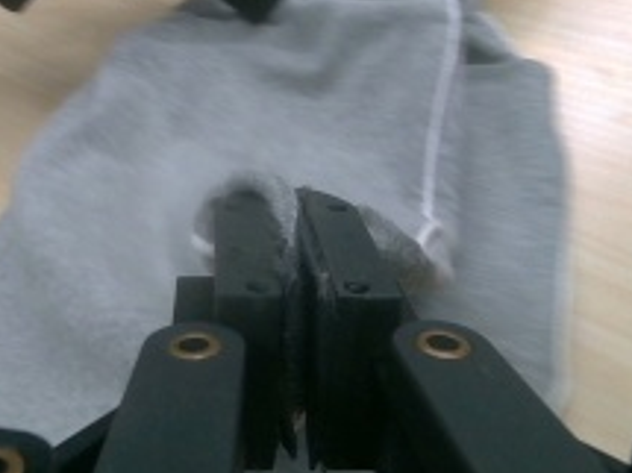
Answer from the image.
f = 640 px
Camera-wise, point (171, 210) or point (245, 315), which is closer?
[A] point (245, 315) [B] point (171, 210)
[A] point (245, 315)
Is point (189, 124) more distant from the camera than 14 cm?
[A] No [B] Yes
[B] Yes
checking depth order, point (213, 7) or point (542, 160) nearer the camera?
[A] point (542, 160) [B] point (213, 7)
[A] point (542, 160)
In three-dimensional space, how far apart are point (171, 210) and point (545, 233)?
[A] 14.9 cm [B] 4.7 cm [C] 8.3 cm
[A] 14.9 cm
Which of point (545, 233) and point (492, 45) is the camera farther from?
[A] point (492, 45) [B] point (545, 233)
[A] point (492, 45)
